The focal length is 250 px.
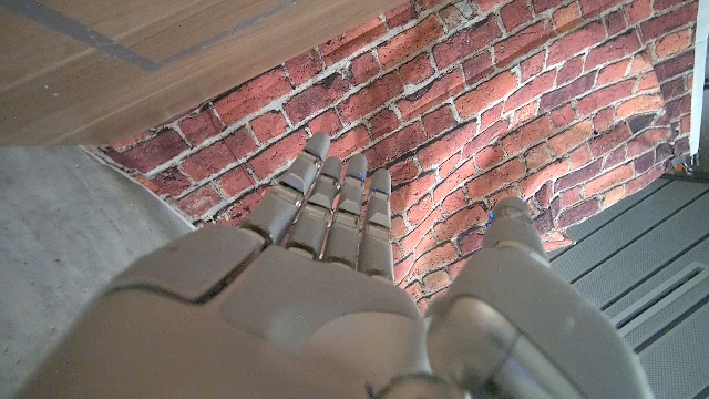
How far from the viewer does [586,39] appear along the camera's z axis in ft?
2.294

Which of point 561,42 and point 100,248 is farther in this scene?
point 561,42

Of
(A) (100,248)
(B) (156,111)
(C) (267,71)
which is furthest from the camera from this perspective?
(C) (267,71)

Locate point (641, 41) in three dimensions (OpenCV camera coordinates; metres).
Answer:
(0.852, -0.463, 0.742)

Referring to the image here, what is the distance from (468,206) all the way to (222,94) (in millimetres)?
761

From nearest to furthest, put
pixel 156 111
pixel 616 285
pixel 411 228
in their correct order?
pixel 156 111 < pixel 411 228 < pixel 616 285

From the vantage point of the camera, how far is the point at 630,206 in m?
1.558

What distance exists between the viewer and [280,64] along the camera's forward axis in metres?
0.605

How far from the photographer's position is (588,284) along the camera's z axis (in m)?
1.421

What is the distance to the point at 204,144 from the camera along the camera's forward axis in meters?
0.606

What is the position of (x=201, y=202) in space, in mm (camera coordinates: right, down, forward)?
(-404, -14, 630)

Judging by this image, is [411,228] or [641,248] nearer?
[411,228]

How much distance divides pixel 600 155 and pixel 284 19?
1.032m

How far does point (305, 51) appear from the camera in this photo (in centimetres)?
58.1

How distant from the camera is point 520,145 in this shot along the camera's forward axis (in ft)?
2.560

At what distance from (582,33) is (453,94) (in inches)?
16.10

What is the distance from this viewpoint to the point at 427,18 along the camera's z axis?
25.08 inches

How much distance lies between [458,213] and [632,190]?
672 mm

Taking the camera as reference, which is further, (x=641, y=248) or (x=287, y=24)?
(x=641, y=248)

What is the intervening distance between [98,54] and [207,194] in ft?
1.346

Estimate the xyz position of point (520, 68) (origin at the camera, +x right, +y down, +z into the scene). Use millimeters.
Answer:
(436, -349, 665)

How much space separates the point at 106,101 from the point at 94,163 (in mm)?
180

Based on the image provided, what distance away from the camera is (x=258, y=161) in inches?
25.54
